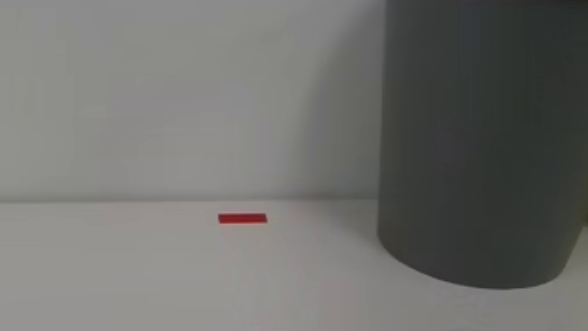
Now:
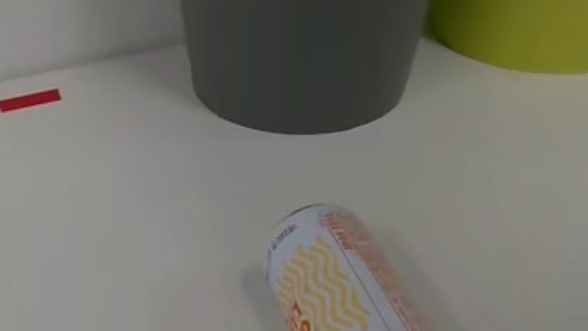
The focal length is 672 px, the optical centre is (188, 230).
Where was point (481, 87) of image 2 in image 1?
out of view
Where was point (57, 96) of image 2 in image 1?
[264, 219]
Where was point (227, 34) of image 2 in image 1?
[415, 194]
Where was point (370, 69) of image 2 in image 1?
[534, 242]
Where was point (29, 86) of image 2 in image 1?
[244, 208]
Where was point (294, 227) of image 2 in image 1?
out of view
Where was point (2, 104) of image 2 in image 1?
[220, 217]
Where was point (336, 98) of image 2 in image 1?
[500, 260]
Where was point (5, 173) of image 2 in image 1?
[218, 268]
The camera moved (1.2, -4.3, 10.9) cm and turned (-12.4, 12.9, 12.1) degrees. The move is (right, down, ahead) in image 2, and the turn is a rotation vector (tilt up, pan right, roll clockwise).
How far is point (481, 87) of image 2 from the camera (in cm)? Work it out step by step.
Match in image 1: out of view, so can't triangulate
Depth: about 49.0 cm
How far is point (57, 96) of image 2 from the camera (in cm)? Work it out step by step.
Match in image 1: (264, 219)
Lens distortion: small
Without the rotation = (264, 219) rotated by (12.4, -12.9, -12.1) degrees = (93, 71)
Shift in x = 93 - 57 = 36 px
Pixels from centre = 93 - 188 = -95 px
Depth = (focal length * move right - pixels from centre * move ahead) / shift = (672 * 1.2 - (-95) * 10.9) / 36 = (806.4 - (-1035.5)) / 36 = 1841.9 / 36 = 51.2 cm
